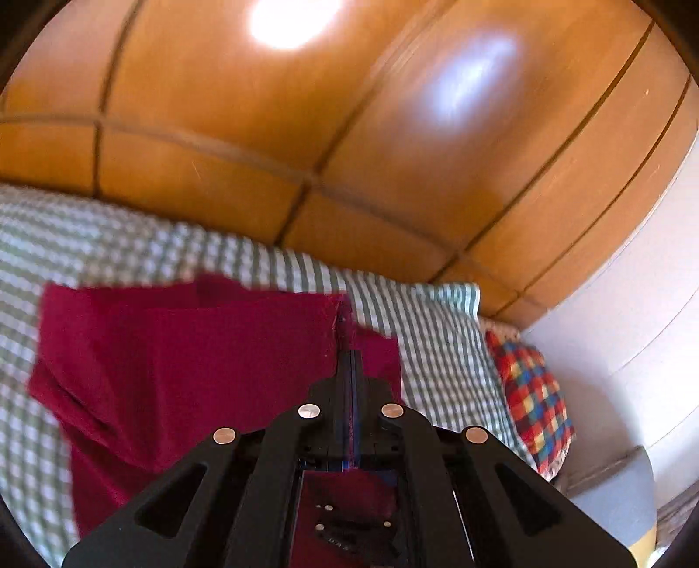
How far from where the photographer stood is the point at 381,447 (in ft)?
0.224

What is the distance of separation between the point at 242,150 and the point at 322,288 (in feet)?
0.859

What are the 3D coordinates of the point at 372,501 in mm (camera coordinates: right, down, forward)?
(28, 255, 260)

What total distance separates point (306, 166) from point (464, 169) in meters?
0.275

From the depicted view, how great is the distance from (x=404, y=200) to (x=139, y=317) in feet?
1.463

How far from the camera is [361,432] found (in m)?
0.074

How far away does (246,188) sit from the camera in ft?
1.248

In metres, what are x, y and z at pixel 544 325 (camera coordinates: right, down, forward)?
(0.919, 0.152, 1.036)

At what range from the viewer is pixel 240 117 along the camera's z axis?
0.964 ft

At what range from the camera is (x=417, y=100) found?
31.6cm

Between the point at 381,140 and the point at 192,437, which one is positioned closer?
the point at 192,437

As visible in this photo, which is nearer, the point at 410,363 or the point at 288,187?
the point at 288,187

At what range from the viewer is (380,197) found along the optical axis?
44.4cm

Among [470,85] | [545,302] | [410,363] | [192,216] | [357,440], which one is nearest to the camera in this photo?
[357,440]

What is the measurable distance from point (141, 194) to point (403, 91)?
1.444 feet

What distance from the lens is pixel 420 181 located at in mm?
431

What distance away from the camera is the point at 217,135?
304mm
